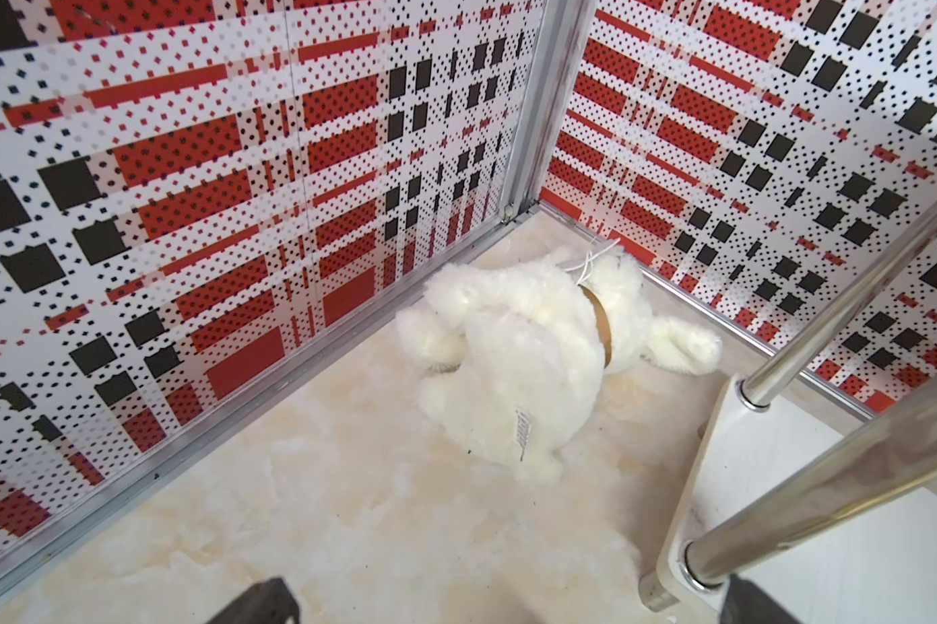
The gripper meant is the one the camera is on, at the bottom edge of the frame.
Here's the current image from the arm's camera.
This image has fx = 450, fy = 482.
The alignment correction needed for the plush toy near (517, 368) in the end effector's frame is 13 mm to the right and 56 mm down.
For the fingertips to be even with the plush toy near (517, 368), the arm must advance 193 mm.
